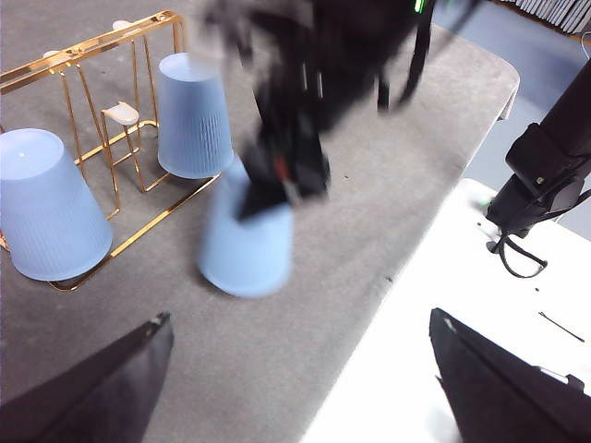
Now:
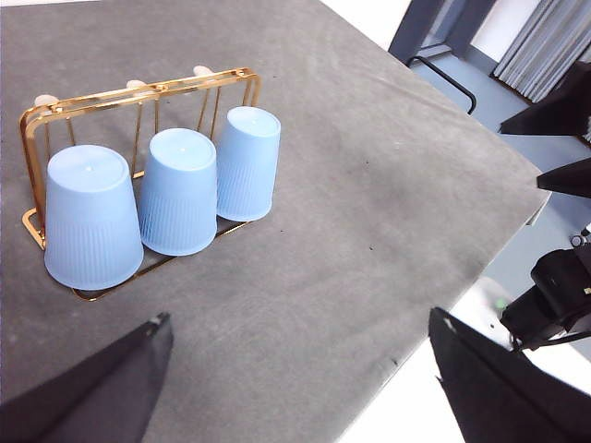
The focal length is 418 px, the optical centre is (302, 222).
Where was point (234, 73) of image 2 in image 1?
[154, 19]
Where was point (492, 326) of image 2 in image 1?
[479, 224]
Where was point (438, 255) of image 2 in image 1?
[414, 168]
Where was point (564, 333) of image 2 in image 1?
[546, 213]
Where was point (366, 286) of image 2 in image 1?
[348, 214]
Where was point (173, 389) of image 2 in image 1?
[176, 354]
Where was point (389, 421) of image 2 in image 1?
[394, 335]
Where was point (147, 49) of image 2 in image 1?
[67, 21]
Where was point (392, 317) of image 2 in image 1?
[380, 238]
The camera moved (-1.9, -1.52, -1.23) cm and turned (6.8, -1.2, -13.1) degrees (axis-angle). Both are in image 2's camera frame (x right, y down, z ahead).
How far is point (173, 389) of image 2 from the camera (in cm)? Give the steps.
Same point in image 1: (176, 354)
Lens distortion: small
Corrected for the turn = (176, 354) rotated by (-6.8, 1.2, 13.1) degrees = (147, 376)
Disparity in x = 147 - 173 = -26 px
Pixels from centre = 147 - 302 = -155 px
Depth = (focal length * move right - pixels from centre * move ahead) / disparity = (418 * (-1.9) - (-155) * (-1.23)) / (-26) = (-794.2 - 190.65) / (-26) = -984.85 / (-26) = 37.9 cm
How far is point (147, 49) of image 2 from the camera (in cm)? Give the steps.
Same point in image 1: (67, 21)
Lens distortion: small
Corrected for the turn = (67, 21) rotated by (-6.8, 1.2, 13.1) degrees = (133, 37)
Disparity in x = 133 - 147 = -14 px
Pixels from centre = 133 - 302 = -169 px
Depth = (focal length * move right - pixels from centre * move ahead) / disparity = (418 * (-1.9) - (-169) * (-1.23)) / (-14) = (-794.2 - 207.87) / (-14) = -1002.07 / (-14) = 71.6 cm
